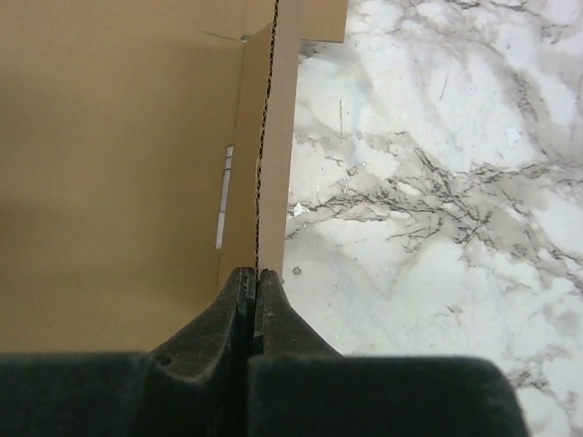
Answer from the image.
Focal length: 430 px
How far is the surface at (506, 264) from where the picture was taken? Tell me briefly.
Estimated at 32.3 centimetres.

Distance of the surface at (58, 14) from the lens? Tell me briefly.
The depth is 21.4 centimetres.

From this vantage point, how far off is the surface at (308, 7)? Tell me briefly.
Approximately 25.0 centimetres.

